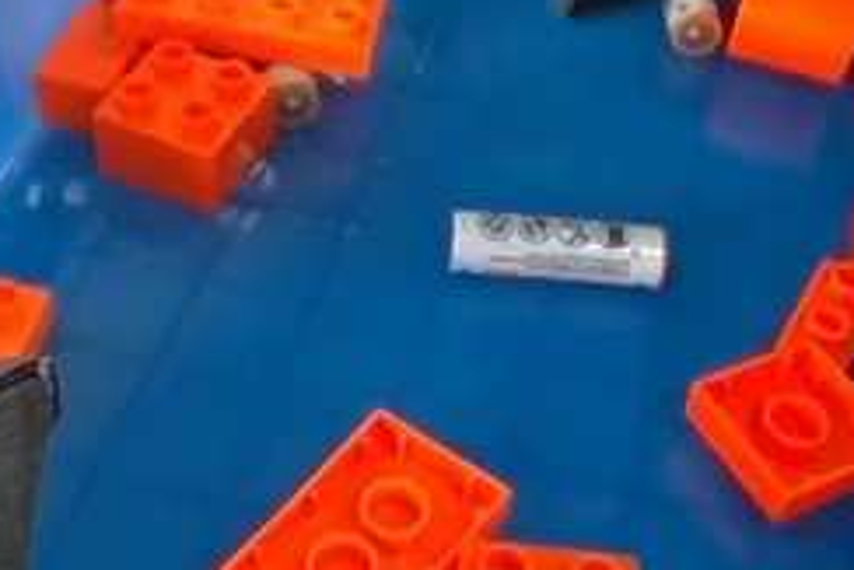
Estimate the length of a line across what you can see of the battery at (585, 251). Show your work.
Actual size ≈ 4.5 cm
Opposite edges: (453, 241), (666, 258)
Size in the image = √((666 − 453)² + (258 − 241)²) = 214 px
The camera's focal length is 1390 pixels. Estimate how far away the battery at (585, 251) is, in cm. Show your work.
Depth = focal length × actual size ÷ size in the image = 1390 × 4.5 ÷ 214 = 29.2 cm
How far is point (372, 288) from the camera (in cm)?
29.7
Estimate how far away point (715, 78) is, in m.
0.35
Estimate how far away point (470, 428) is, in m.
0.27
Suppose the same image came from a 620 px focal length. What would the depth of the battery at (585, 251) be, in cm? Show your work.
Depth = focal length × actual size ÷ size in the image = 620 × 4.5 ÷ 214 = 13.0 cm
